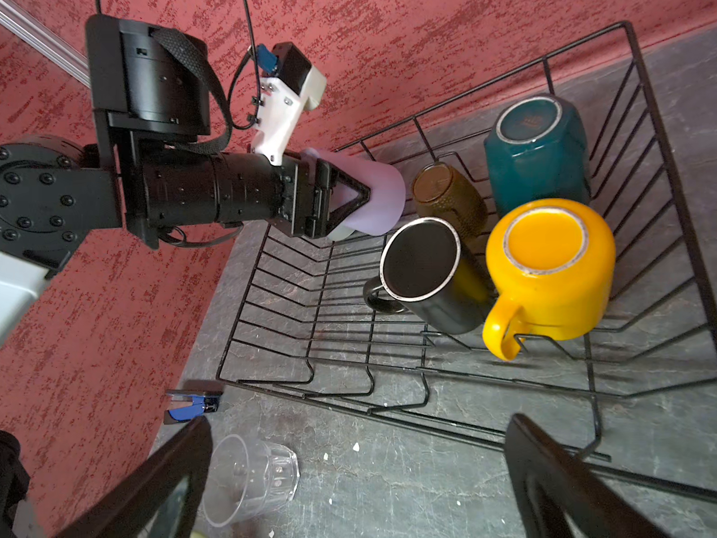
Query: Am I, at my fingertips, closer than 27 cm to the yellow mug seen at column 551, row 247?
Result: yes
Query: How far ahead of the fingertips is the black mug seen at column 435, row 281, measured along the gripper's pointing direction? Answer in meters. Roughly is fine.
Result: ~0.16 m
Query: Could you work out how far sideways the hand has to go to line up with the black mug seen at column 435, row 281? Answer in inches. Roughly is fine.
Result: 3 in right
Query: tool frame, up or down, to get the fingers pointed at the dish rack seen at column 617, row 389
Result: down
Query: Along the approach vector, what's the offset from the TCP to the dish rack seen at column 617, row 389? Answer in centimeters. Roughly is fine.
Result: ~12 cm
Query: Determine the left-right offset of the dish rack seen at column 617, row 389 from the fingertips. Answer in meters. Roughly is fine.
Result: 0.22 m right
